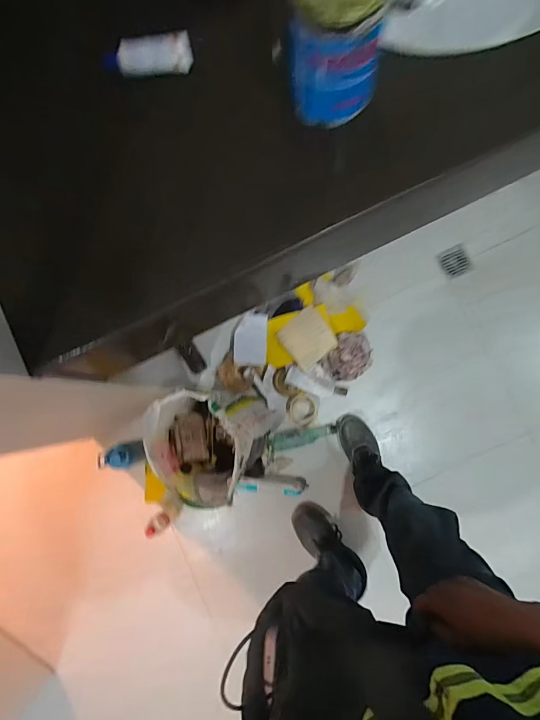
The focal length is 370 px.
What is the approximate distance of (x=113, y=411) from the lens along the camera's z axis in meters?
1.311

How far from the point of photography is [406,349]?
131.9 centimetres

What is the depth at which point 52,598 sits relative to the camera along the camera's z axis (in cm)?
132.0

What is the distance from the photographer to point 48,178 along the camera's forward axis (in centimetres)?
71.4

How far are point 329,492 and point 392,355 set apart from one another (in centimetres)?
52.3

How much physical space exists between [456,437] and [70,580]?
1488 mm

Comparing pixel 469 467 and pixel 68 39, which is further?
pixel 469 467

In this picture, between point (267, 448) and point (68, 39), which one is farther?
point (267, 448)

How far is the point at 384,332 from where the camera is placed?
4.311ft

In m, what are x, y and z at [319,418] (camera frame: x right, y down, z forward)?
(0.172, 0.206, 1.278)

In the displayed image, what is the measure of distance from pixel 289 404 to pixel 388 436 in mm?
353

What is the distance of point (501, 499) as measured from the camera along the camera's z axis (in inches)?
48.86

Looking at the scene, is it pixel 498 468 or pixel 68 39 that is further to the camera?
pixel 498 468

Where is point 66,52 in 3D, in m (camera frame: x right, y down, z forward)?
(-0.377, -0.567, 0.718)

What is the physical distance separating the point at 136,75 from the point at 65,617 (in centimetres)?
162.3

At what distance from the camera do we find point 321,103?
478 mm

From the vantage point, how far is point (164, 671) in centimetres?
124.4

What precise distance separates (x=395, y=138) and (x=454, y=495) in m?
1.141

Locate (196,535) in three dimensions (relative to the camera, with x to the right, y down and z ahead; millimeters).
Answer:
(-252, 612, 1273)

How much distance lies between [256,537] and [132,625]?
1.828 feet

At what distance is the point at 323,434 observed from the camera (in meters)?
1.263
